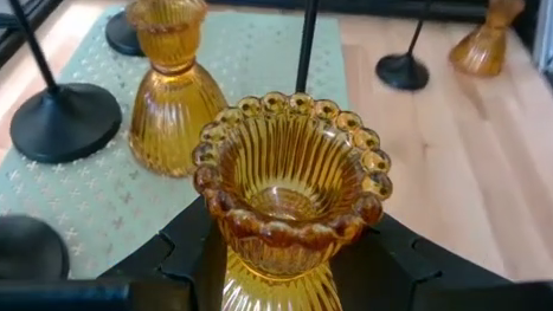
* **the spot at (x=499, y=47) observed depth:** 517 millimetres
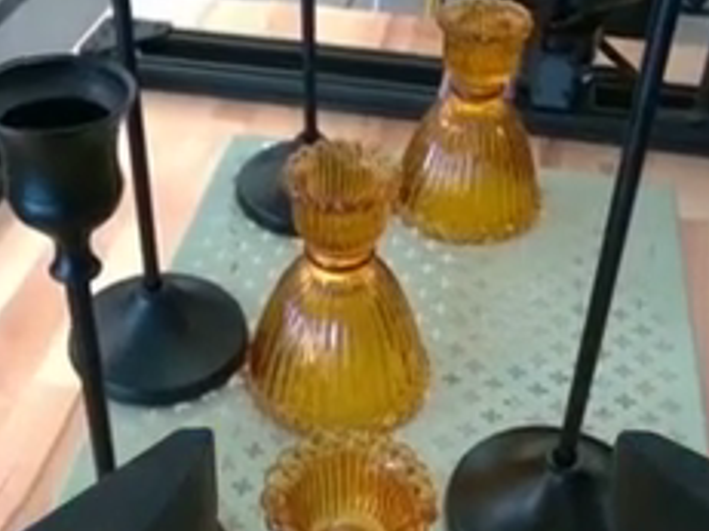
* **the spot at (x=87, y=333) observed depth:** 235 millimetres
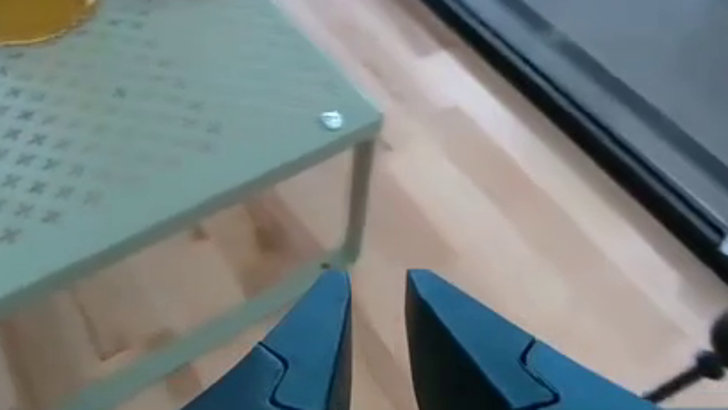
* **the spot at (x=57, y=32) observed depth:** 267 millimetres
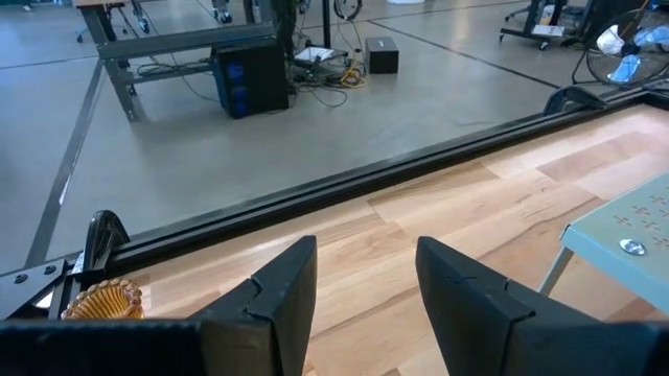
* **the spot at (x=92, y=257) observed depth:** 294 millimetres
